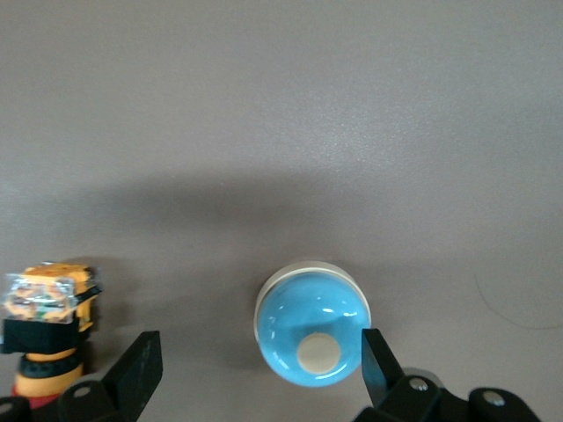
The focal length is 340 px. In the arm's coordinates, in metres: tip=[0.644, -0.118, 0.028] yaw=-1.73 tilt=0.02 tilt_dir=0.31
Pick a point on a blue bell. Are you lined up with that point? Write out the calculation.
Blue bell: pixel (313, 335)
Spot straight below the gripper: (261, 332)
Offset right in the image ≈ 0.025 m
Offset up in the image ≈ 0.002 m
Image right, in the arm's axes = (cos(yaw), sin(yaw)) = (cos(-1.73), sin(-1.73)) = (-0.159, -0.987)
Image up, in the arm's axes = (-sin(yaw), cos(yaw)) = (0.987, -0.159)
Move = offset right · image right + offset up · image up = 0.025 · (-0.159, -0.987) + 0.002 · (0.987, -0.159) = (-0.002, -0.025) m
Goal = tip + move = (0.644, -0.118) + (-0.002, -0.025) = (0.642, -0.143) m
Distance to move = √((-0.002)² + (-0.025)²) = 0.025 m
Lined up (within 0.02 m)? 0.025 ≥ 0.02, so no
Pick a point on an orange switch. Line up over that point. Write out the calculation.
Orange switch: pixel (49, 322)
Spot straight below the gripper: (261, 332)
Offset right in the image ≈ -0.106 m
Offset up in the image ≈ 0.005 m
Image right, in the arm's axes = (cos(yaw), sin(yaw)) = (cos(-1.73), sin(-1.73)) = (-0.159, -0.987)
Image up, in the arm's axes = (-sin(yaw), cos(yaw)) = (0.987, -0.159)
Move = offset right · image right + offset up · image up = -0.106 · (-0.159, -0.987) + 0.005 · (0.987, -0.159) = (0.022, 0.104) m
Goal = tip + move = (0.644, -0.118) + (0.022, 0.104) = (0.666, -0.014) m
Distance to move = √(0.022² + 0.104²) = 0.106 m
Lined up already (within 0.02 m)? 0.106 ≥ 0.02, so no
